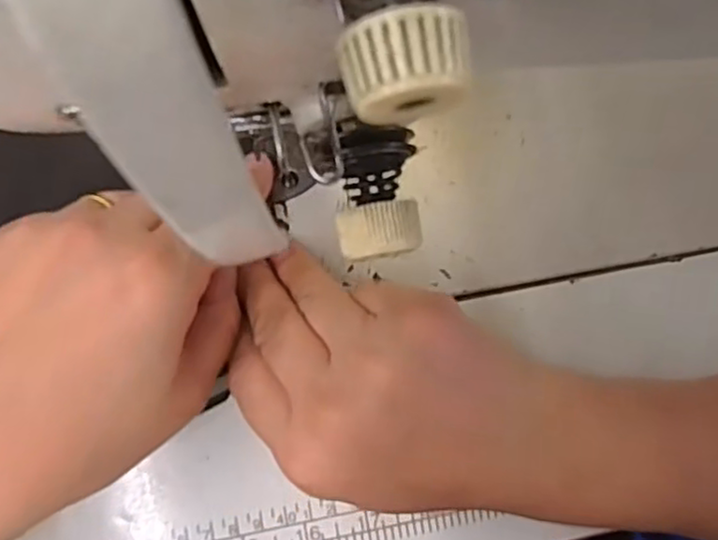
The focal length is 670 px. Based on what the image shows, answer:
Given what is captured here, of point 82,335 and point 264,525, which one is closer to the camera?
point 82,335

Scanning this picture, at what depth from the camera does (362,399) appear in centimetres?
20.8

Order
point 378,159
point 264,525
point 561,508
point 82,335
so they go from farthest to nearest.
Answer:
point 264,525, point 561,508, point 82,335, point 378,159

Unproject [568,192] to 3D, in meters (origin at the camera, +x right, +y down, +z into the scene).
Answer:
(0.094, -0.035, 0.292)

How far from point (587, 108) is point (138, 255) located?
196mm

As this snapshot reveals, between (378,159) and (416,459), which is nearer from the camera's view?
(378,159)

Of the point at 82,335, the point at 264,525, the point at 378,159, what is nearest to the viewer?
the point at 378,159

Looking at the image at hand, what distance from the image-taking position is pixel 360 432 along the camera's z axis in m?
0.209

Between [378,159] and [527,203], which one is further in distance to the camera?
[527,203]

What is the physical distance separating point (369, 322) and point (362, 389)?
0.024 meters

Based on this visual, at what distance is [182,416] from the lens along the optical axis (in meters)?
0.228

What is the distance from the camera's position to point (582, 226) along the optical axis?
0.953ft

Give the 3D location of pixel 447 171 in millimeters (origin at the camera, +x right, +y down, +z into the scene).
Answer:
(39, -43, 288)

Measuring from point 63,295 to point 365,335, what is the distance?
91mm

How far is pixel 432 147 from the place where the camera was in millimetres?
289

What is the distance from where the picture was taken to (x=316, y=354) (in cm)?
22.6

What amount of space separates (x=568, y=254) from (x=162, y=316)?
0.172m

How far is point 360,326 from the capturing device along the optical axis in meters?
0.223

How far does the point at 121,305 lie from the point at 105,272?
0.037ft

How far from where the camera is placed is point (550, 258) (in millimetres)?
288

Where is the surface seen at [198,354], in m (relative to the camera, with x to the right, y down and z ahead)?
(-0.054, 0.029, 0.234)

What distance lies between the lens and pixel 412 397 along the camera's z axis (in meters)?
0.211
